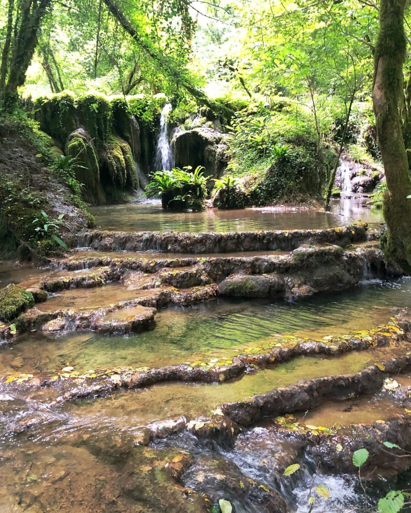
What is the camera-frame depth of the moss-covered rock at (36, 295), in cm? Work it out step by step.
Edge pixels: (26, 289), (47, 297)
True size across the view ≈ 36.9 cm
Size in the image = √((47 - 26)² + (297 - 289)²) = 22 px
Focal length ≈ 340 px
Depth = focal length × true size / size in the image = 340 × 36.9 / 22 = 570.3 cm
